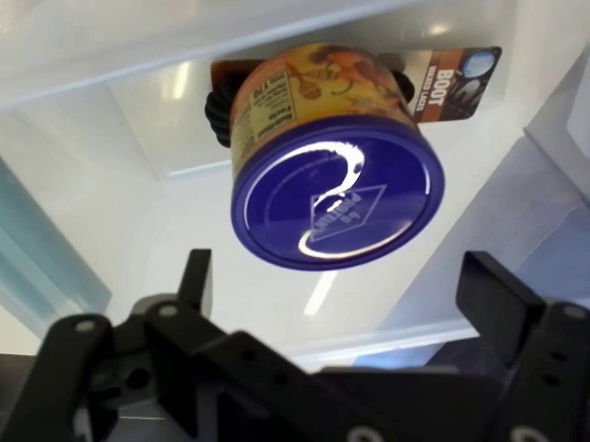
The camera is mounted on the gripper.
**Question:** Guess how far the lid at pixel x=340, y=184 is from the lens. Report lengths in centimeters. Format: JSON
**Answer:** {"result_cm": 17.4}

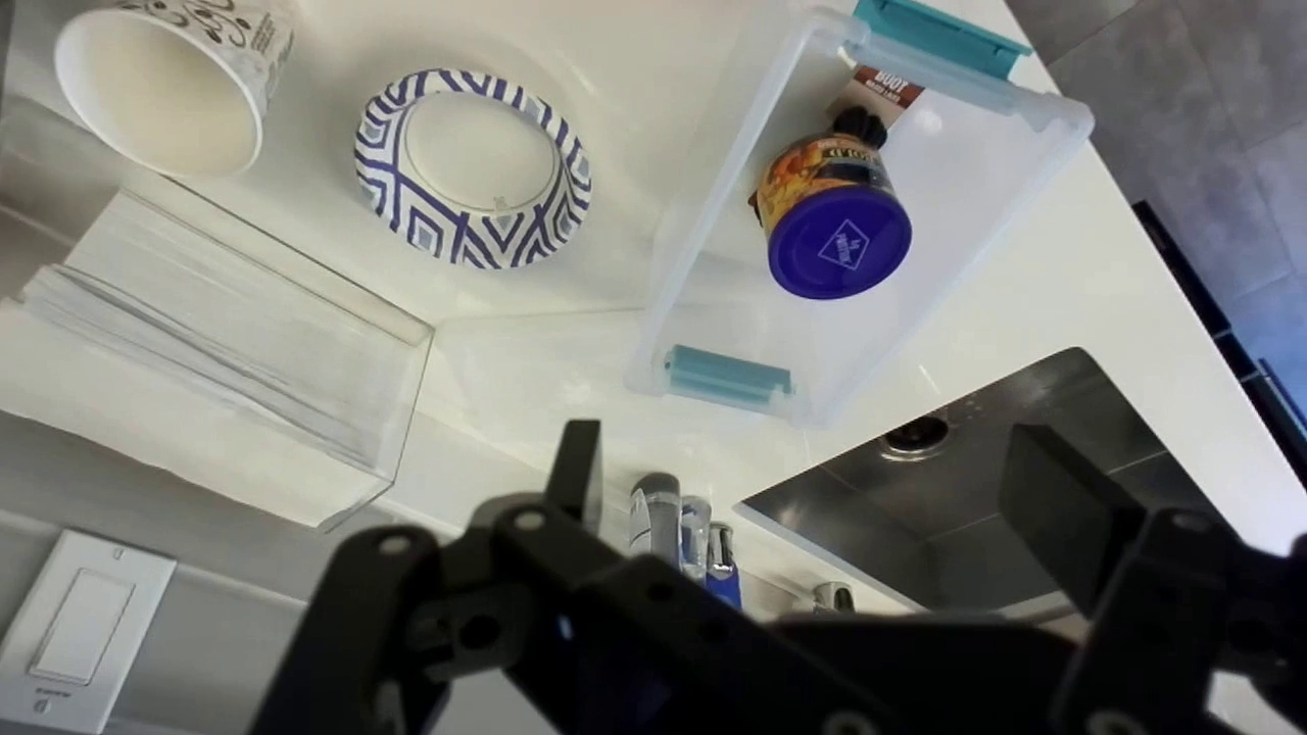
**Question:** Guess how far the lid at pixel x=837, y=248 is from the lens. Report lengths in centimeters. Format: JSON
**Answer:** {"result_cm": 44.9}

